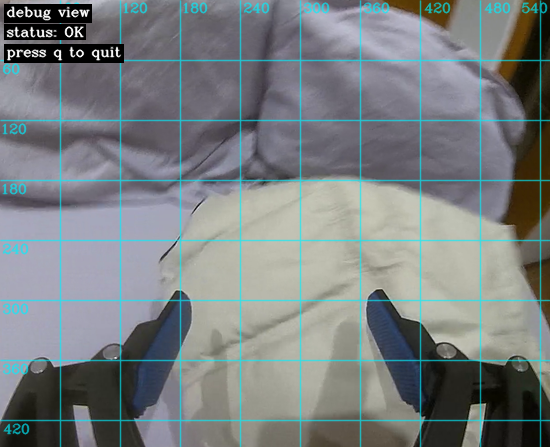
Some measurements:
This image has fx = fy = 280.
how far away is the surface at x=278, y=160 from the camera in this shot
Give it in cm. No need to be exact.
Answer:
39
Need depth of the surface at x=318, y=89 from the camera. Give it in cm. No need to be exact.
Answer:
32
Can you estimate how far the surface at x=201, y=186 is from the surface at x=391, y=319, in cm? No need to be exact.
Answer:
34
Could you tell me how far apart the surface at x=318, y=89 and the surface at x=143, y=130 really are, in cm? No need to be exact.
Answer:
23
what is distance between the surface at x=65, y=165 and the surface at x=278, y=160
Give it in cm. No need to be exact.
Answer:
31
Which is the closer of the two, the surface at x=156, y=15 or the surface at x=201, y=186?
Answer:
surface at x=156, y=15
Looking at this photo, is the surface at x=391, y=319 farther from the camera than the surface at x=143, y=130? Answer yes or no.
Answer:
no
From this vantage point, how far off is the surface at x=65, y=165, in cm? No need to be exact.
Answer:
30
